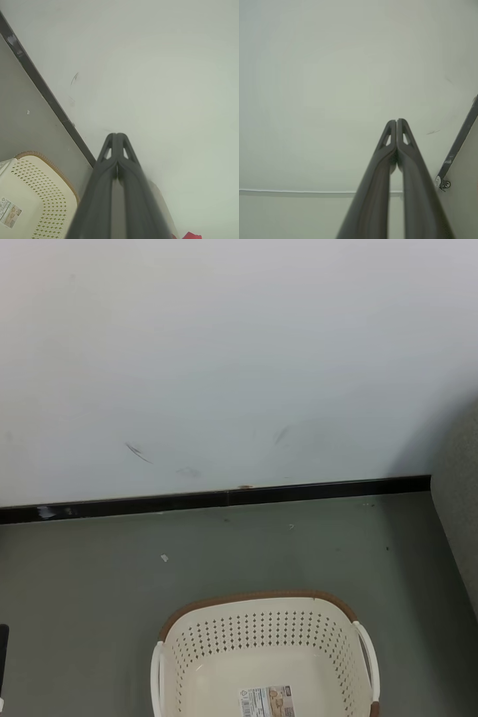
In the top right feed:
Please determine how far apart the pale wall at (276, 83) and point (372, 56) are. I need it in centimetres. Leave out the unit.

32.9

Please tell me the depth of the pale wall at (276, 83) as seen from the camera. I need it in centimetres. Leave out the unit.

59.3

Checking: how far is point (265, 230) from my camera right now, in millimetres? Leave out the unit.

821

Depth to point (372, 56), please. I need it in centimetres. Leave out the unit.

51.1

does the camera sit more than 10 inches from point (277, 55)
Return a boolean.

True

